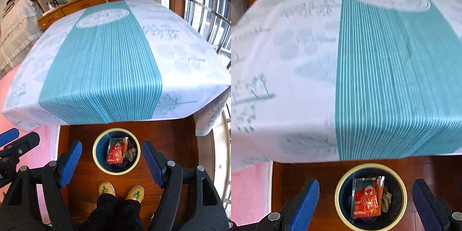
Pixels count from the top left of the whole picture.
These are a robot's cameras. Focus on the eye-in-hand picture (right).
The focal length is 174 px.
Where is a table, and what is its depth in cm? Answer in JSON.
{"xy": [366, 58], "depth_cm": 21.2}
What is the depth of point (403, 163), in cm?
84.3
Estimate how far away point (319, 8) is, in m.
0.26
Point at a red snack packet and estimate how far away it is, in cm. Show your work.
Position in the image: (366, 200)
Opposite edges: (352, 196), (381, 198)
Size in pixels = sqrt((381 - 352)**2 + (198 - 196)**2) = 29 px
True size ~ 10.8 cm
Distance = focal length * true size / size in pixels = 174 * 10.8 / 29 = 64.8 cm
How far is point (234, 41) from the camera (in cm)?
22.1
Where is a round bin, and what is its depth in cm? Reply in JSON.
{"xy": [399, 200], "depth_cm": 58.7}
